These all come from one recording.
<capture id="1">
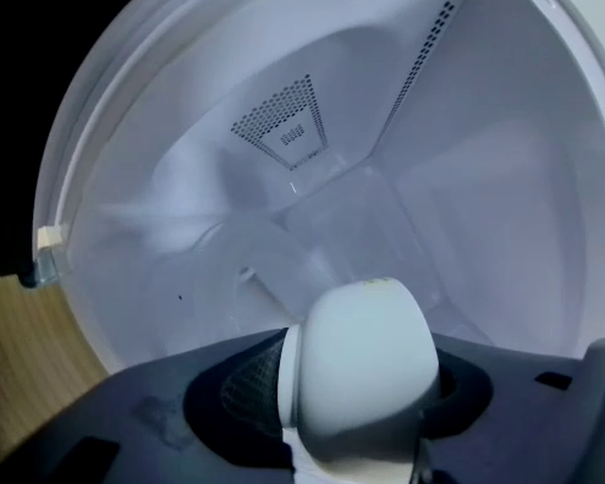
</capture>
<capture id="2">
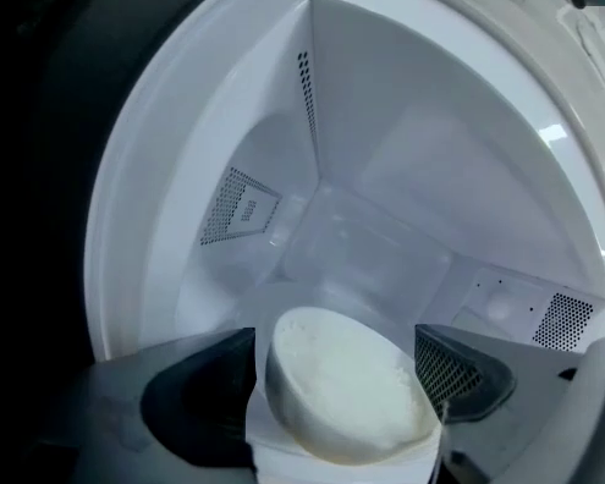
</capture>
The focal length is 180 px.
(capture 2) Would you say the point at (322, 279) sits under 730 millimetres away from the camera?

Yes

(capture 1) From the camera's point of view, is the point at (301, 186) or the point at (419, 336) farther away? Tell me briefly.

My answer is the point at (301, 186).

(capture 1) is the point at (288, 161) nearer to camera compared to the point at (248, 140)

No

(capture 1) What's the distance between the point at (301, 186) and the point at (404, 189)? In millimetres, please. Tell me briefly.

Around 136 millimetres, point to point.

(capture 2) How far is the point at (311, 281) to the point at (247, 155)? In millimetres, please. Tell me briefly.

Around 231 millimetres, point to point.

